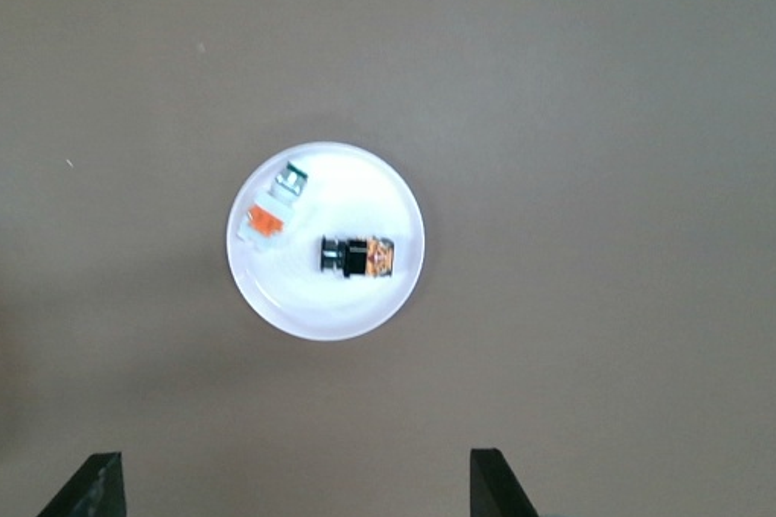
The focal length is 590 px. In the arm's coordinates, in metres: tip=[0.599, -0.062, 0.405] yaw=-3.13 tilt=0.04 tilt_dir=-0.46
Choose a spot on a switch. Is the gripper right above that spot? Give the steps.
Switch: at (356, 257)
Going straight down, the gripper lands at: (336, 270)
Offset right in the picture ≈ 0.019 m
Offset up in the picture ≈ 0.013 m
Picture right, in the arm's axes = (cos(yaw), sin(yaw)) = (cos(-3.13), sin(-3.13)) = (-1.000, -0.012)
Picture up, in the arm's axes = (-sin(yaw), cos(yaw)) = (0.012, -1.000)
Move = offset right × picture right + offset up × picture up = 0.019 × (-1.000, -0.012) + 0.013 × (0.012, -1.000) = (-0.019, -0.013) m
Goal = tip + move = (0.599, -0.062) + (-0.019, -0.013) = (0.580, -0.075) m
Distance to move = √((-0.019)² + (-0.013)²) = 0.023 m
Lined up (within 0.02 m)? 0.023 ≥ 0.02, so no
